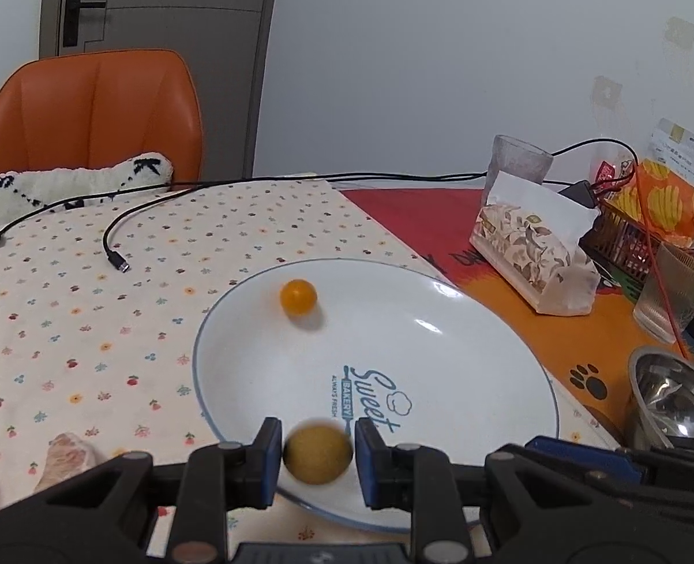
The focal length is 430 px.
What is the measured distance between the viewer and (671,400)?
27.2 centimetres

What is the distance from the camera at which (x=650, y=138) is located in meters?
0.574

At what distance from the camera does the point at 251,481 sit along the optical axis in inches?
3.74

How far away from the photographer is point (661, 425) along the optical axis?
26.2cm

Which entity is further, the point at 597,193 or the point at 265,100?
the point at 265,100

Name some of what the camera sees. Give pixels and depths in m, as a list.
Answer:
- orange chair [90, 112]: 0.666 m
- white plate [468, 345]: 0.283 m
- yellow-brown round fruit [318, 454]: 0.141 m
- steel bowl [683, 407]: 0.268 m
- tissue pack [533, 251]: 0.391 m

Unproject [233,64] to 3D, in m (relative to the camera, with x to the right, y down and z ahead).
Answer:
(-0.431, -0.873, 1.515)

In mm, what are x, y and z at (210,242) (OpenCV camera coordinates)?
(-122, -37, 374)

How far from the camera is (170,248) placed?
358mm

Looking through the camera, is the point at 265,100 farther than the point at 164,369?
Yes

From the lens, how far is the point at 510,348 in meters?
0.268

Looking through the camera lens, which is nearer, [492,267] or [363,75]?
[492,267]

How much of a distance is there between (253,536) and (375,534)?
57mm

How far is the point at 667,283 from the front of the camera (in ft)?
1.272

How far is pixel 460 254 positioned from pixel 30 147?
766 millimetres

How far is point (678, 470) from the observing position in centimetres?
13.0

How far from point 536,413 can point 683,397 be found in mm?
186

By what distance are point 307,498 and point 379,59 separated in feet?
3.845
